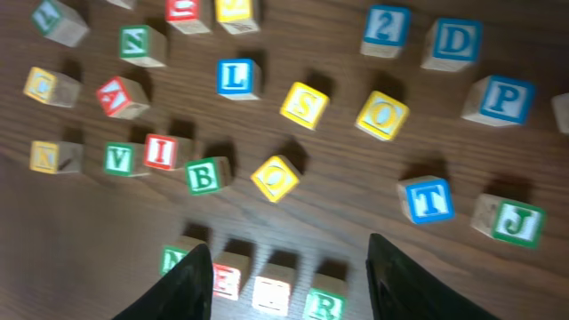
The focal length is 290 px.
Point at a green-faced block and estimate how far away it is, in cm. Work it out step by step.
Pixel: (520, 218)
Endpoints: (513, 242), (524, 204)
Span in the image = sqrt((524 - 513)^2 + (242 - 204)^2) = 40 px
Actual span ≈ 2.9 cm
Depth = focal length * actual span / span in the image = 290 * 2.9 / 40 = 21.0 cm
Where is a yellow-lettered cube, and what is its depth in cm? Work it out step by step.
Pixel: (305, 105)
Endpoints: (287, 97), (321, 114)
Span in the image = sqrt((321 - 287)^2 + (114 - 97)^2) = 38 px
Actual span ≈ 3.1 cm
Depth = focal length * actual span / span in the image = 290 * 3.1 / 38 = 23.7 cm
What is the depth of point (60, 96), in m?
0.294
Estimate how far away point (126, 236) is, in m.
0.307
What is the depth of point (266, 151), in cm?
27.4
